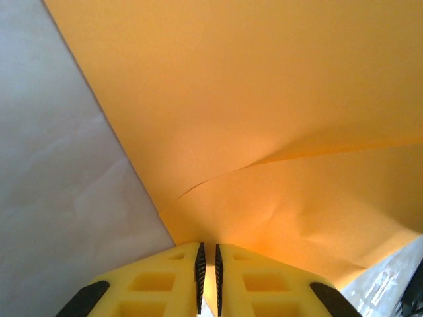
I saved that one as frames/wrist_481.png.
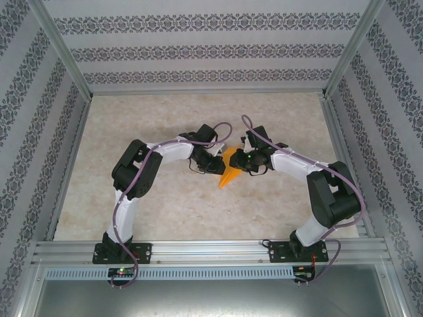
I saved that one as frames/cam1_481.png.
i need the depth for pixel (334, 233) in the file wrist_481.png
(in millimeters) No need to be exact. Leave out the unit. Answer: 130
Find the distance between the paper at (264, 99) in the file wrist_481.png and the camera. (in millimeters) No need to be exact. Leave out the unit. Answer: 88
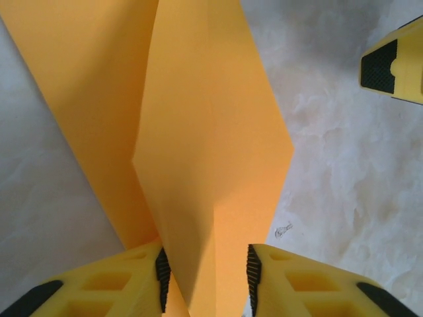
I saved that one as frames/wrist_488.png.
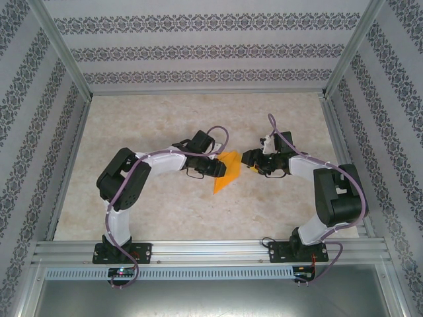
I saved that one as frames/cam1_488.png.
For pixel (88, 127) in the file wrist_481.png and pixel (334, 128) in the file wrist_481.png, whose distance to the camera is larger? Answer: pixel (334, 128) in the file wrist_481.png
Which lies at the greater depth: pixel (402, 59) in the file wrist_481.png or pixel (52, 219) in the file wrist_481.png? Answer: pixel (402, 59) in the file wrist_481.png
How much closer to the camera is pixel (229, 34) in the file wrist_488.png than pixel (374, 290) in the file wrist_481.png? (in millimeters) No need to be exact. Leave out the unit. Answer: 100
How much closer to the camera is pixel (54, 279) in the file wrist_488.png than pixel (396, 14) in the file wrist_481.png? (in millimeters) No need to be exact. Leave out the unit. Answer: 40
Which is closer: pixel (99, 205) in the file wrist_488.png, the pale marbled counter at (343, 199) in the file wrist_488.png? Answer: pixel (99, 205) in the file wrist_488.png
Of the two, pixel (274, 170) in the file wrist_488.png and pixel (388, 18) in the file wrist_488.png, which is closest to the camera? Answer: pixel (274, 170) in the file wrist_488.png
